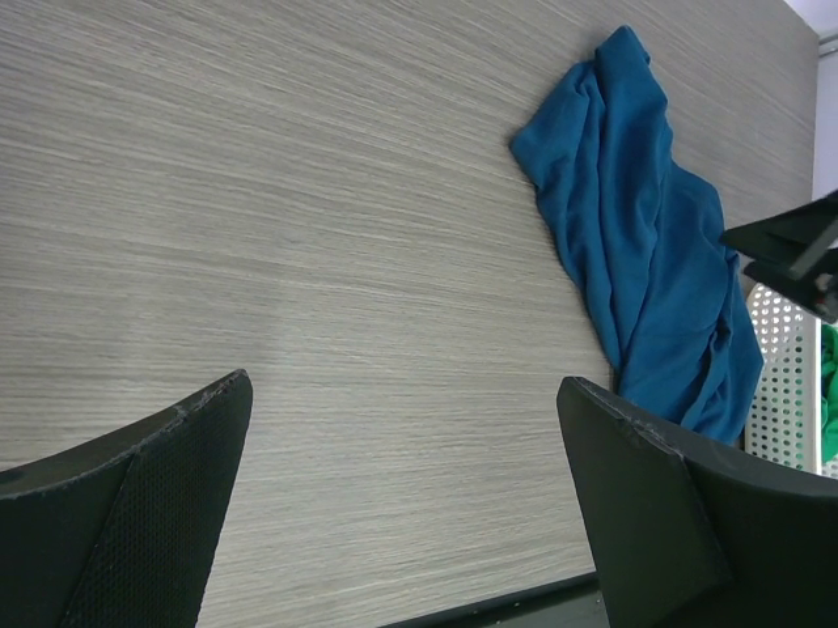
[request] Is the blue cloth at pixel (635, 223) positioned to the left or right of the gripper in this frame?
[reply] Right
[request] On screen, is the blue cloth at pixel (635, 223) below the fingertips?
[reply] No
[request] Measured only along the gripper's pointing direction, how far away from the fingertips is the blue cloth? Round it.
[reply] 10in
